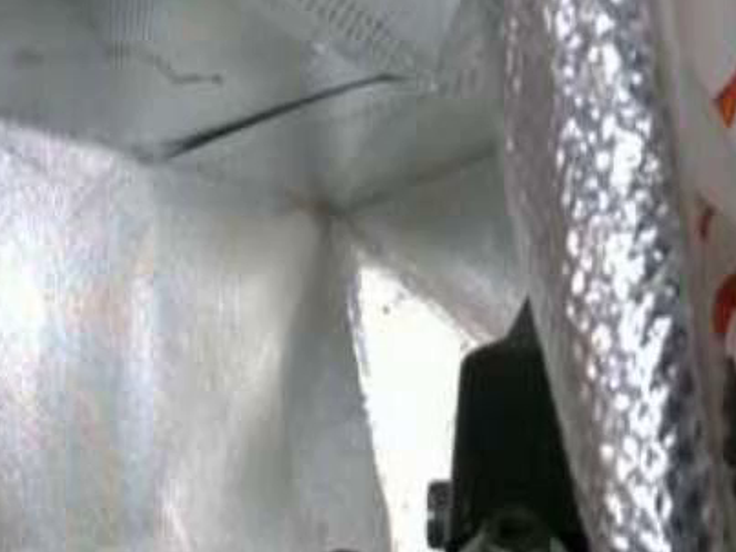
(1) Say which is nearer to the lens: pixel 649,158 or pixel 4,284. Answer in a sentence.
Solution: Pixel 649,158 sits closer.
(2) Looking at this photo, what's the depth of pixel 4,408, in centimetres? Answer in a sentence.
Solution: Pixel 4,408 sits about 24.3 centimetres away.
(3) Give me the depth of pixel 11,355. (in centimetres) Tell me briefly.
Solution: Roughly 24.4 centimetres.
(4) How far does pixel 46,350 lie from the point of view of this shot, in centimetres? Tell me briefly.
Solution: 25.0 centimetres, roughly.
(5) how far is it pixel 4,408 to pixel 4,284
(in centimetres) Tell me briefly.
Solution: About 2.4 centimetres, straight-line.
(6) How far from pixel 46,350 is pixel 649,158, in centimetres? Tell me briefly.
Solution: 20.1 centimetres
